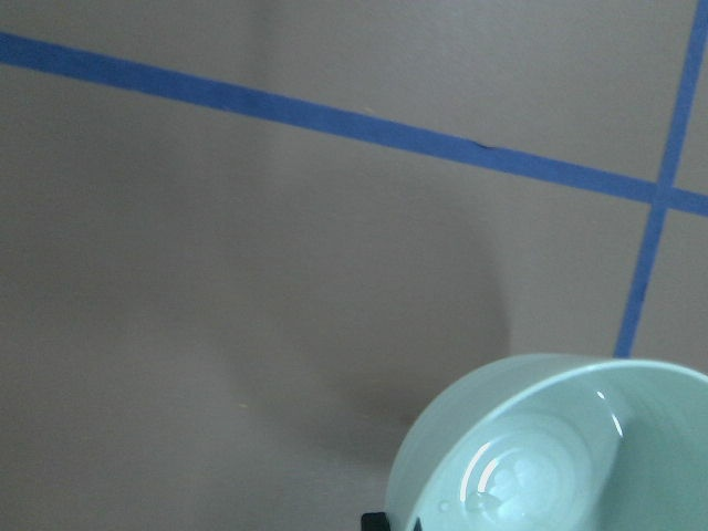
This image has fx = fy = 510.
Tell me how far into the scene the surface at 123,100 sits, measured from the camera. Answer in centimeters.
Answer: Around 17.9 cm.
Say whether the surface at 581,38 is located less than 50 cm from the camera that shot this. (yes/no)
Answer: Yes.
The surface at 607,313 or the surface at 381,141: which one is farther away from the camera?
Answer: The surface at 607,313.
